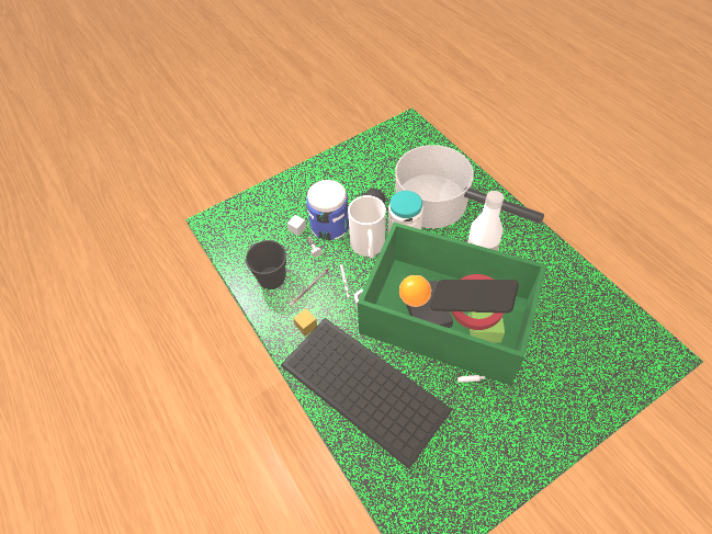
Looking at point (558, 186) and the jar seen at (328, 209), what sits nearer the lens is the jar seen at (328, 209).
Looking at point (273, 389) and the cube seen at (305, 321), what sits nearer the lens is the cube seen at (305, 321).
Looking at point (314, 141) and the phone seen at (475, 295), what sits nearer the lens is the phone seen at (475, 295).
Looking at the keyboard seen at (368, 392) and point (180, 525), what sits nearer the lens is the keyboard seen at (368, 392).
